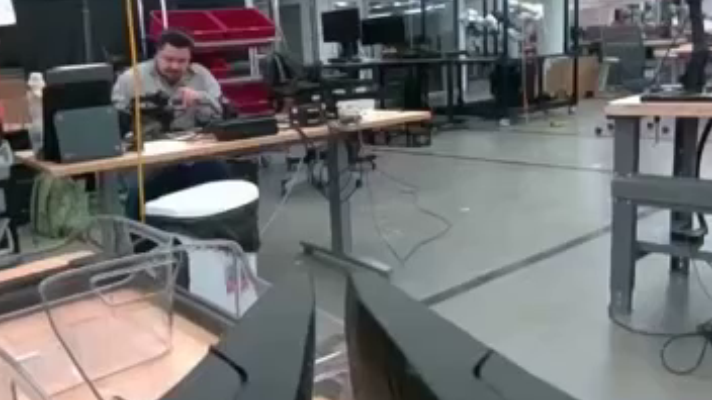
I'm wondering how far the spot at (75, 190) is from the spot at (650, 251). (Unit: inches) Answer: 119.5 inches.
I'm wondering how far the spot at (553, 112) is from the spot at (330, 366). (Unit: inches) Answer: 251.0 inches.
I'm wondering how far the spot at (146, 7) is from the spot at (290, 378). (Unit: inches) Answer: 225.2 inches.
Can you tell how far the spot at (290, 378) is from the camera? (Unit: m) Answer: 0.067 meters.
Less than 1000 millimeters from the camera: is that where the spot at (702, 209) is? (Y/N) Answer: N.
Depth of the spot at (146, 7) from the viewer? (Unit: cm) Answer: 525.4 centimeters.
